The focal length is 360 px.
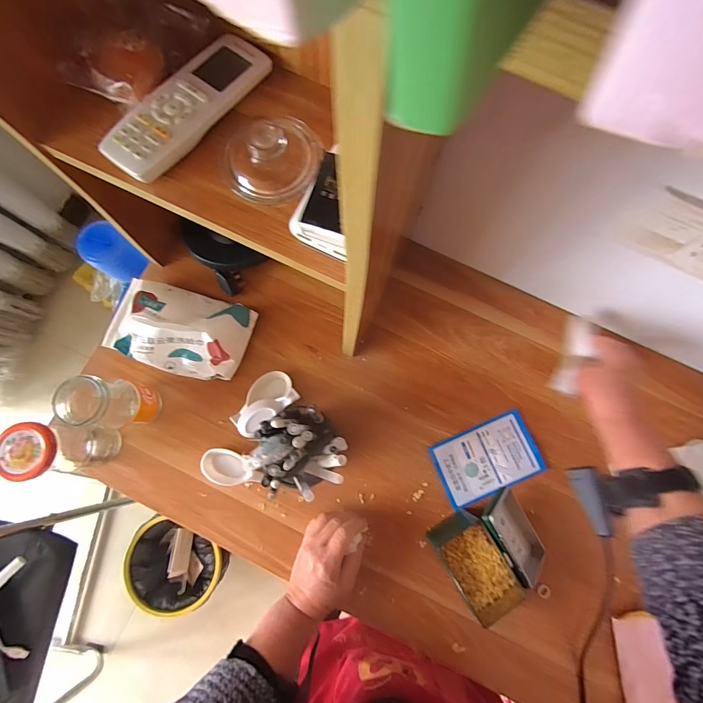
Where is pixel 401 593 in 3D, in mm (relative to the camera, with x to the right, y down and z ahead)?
(64, 311, 460)

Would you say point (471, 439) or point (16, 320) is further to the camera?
point (16, 320)

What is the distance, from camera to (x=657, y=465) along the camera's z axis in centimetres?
33.9

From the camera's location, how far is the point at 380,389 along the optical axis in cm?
50.8

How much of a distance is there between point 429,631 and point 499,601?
9.8cm

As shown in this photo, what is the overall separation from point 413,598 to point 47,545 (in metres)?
0.799

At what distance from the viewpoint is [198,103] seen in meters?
0.297

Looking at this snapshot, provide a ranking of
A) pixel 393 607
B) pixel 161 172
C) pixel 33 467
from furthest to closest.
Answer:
pixel 393 607 > pixel 33 467 > pixel 161 172

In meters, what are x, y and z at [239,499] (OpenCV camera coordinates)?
(-0.147, 0.195, 0.473)

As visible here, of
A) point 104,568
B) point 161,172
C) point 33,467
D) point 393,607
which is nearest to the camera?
point 161,172

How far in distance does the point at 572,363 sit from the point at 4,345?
1.619 meters

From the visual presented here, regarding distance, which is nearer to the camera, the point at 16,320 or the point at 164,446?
the point at 164,446

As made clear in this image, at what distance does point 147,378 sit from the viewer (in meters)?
0.509

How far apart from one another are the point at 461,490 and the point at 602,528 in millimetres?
158

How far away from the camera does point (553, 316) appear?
520 millimetres

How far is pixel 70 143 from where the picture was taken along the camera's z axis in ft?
1.051

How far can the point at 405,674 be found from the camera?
1.521ft

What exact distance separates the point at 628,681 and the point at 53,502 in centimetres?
163.2

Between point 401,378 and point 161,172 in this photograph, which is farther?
point 401,378

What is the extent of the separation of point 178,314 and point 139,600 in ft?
2.671

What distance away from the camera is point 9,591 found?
72.2cm

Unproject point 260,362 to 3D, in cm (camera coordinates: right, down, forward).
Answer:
(-13.0, 1.5, 51.1)

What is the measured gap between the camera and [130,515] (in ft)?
3.766
